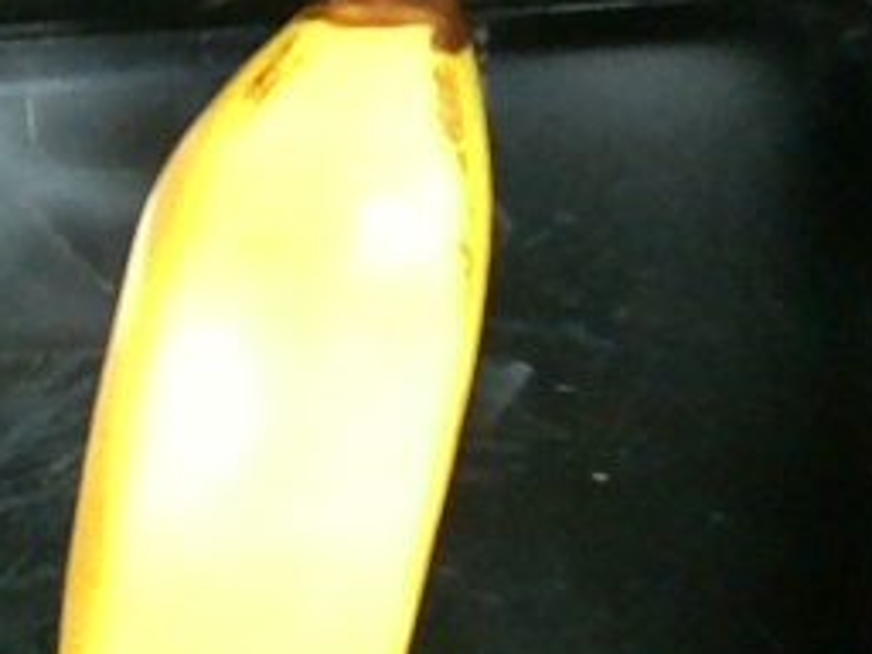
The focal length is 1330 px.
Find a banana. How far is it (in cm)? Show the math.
Location: (281, 400)
Edge pixels: (79, 514), (425, 576)
Size in pixels = √((425 - 79)² + (576 - 514)²) = 352 px
Real size ≈ 3.4 cm
Distance = focal length × real size / size in pixels = 1330 × 3.4 / 352 = 12.8 cm
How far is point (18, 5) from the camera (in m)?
0.150
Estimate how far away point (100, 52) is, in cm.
16.9
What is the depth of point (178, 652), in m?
0.124
